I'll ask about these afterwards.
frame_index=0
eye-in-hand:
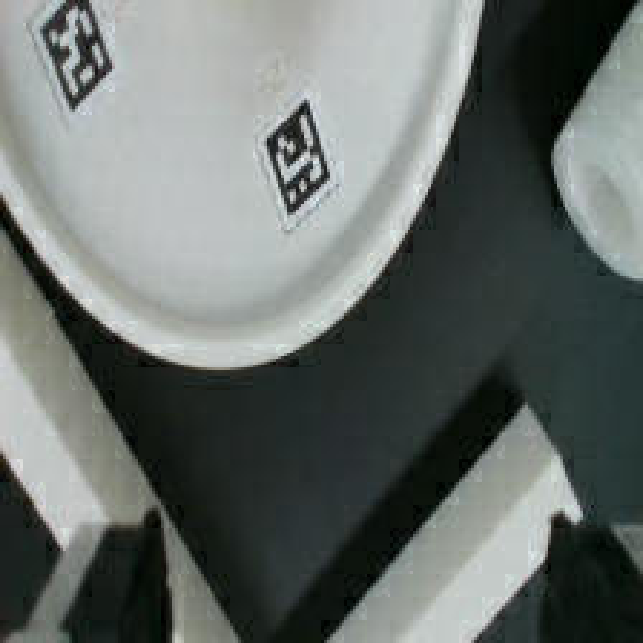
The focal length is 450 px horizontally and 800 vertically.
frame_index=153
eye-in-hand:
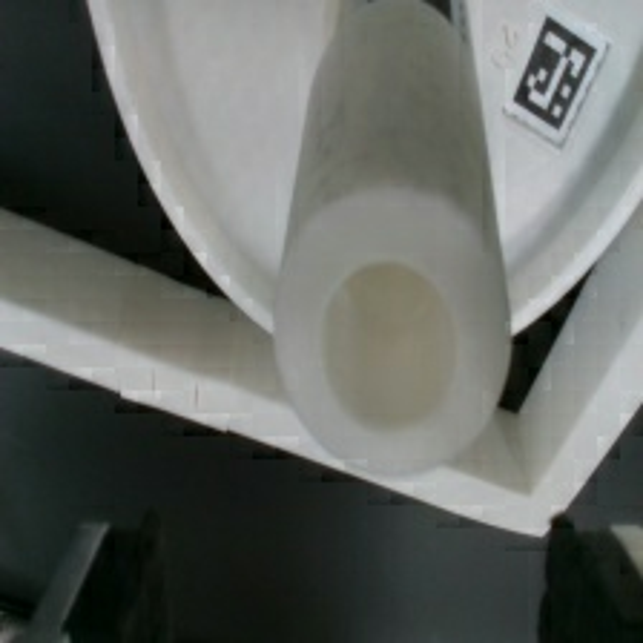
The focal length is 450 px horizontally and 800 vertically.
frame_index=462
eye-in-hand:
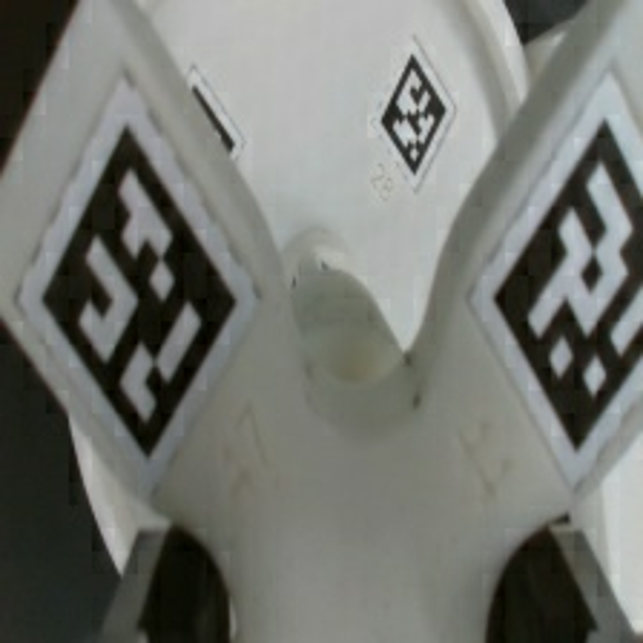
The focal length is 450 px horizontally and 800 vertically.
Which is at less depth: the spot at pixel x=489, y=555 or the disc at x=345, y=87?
the spot at pixel x=489, y=555
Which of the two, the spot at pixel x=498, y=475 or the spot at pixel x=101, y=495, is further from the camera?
My answer is the spot at pixel x=101, y=495.
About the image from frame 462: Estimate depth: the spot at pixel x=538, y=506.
0.07 meters or so.
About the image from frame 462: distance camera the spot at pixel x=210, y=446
Around 0.07 meters.
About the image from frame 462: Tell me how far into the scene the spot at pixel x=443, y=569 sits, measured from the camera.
It's 0.07 meters away.
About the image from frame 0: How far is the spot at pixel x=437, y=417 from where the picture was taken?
0.21 meters from the camera.
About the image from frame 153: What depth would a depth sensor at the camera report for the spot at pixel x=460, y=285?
Looks like 0.08 meters.
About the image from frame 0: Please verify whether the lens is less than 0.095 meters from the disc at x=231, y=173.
Nope.
